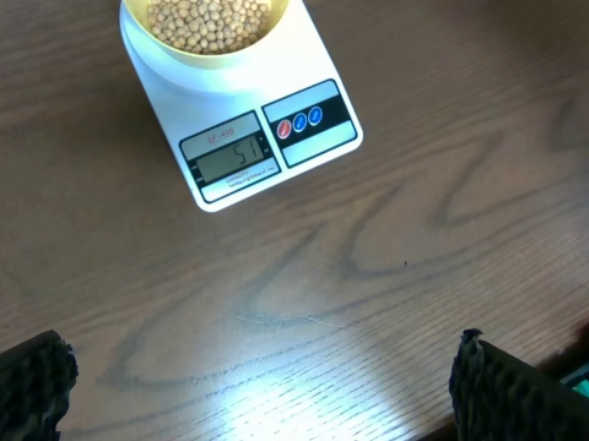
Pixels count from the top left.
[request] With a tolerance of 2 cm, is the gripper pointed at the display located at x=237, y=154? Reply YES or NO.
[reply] NO
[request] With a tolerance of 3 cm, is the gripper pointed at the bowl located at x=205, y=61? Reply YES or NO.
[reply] NO
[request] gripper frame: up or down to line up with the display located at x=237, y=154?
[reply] down
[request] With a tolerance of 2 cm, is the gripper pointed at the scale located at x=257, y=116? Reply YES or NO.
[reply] YES
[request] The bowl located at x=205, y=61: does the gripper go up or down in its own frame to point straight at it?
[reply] up
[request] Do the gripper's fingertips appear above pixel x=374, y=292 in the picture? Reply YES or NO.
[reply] NO
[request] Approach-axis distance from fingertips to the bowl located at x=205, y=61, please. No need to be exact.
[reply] 22 cm
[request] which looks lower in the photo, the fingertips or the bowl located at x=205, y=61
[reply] the fingertips
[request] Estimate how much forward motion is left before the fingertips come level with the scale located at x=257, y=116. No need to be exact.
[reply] 26 cm
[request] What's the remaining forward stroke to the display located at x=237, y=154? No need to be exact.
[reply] 24 cm
